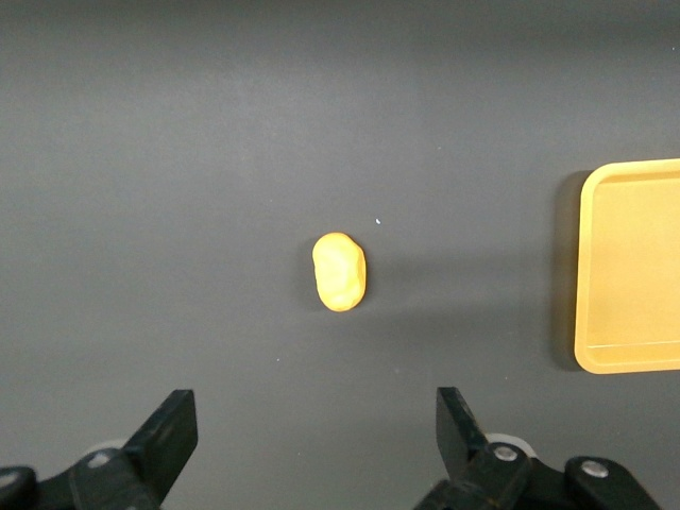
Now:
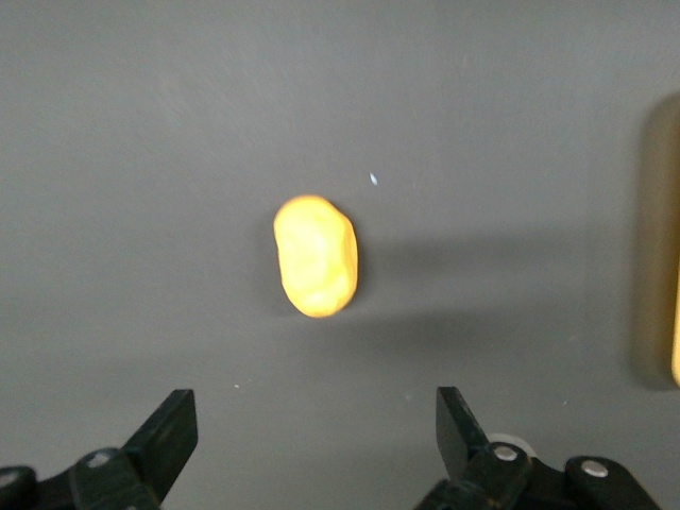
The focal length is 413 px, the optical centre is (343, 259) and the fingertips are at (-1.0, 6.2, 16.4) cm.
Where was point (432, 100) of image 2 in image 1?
[418, 171]
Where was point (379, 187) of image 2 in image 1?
[382, 227]
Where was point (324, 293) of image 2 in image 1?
[344, 296]
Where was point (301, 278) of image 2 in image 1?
[329, 285]
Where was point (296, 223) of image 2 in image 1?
[327, 250]
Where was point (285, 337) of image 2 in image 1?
[314, 325]
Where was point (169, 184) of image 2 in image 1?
[240, 220]
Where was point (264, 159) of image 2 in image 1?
[306, 206]
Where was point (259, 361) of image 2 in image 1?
[295, 342]
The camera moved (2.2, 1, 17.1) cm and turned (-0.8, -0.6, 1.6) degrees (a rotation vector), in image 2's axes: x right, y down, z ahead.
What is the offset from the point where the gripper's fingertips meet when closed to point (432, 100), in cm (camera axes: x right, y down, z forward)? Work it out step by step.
In image 1: (418, 171)
Lens distortion: small
Without the rotation = (418, 171) rotated by (0.8, 0.6, -1.6) degrees = (420, 163)
Disparity in y = 163 - 100 = 63 px
Pixels from centre = 163 - 259 = -96 px
Depth = (focal length * move down - pixels from centre * move ahead) / disparity = (413 * 1 - (-96) * 17.1) / 63 = (413 - (-1641.6)) / 63 = 2054.6 / 63 = 32.6 cm
Right of the camera = (x - centre x) * depth / focal length = (432 - 343) * 32.6 / 413 = 7.0 cm
Down from the camera = (y - centre y) * depth / focal length = (100 - 259) * 32.6 / 413 = -12.6 cm
From the fingertips = (right, down, depth) - fingertips = (7.0, -12.6, 32.6) - (-1.0, 6.2, 16.4) = (8.0, -18.8, 16.2) cm
Between the fingers? no
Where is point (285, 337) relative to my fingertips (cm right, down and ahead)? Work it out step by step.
In image 1: (314, 325)
Lens distortion: small
Without the rotation = (314, 325) rotated by (0.8, 0.6, -1.6) degrees = (320, 320)
Disparity in x = 320 - 285 = 35 px
Pixels from centre = 320 - 343 = -23 px
Depth = (focal length * move right - pixels from centre * move ahead) / disparity = (413 * 2.2 - (-23) * 17.1) / 35 = (908.6 - (-393.3)) / 35 = 1301.9 / 35 = 37.2 cm
Right of the camera = (x - centre x) * depth / focal length = (285 - 343) * 37.2 / 413 = -5.2 cm
Down from the camera = (y - centre y) * depth / focal length = (337 - 259) * 37.2 / 413 = 7.0 cm
From the fingertips = (right, down, depth) - fingertips = (-5.2, 7.0, 37.2) - (-1.0, 6.2, 16.4) = (-4.2, 0.8, 20.8) cm
Between the fingers? no
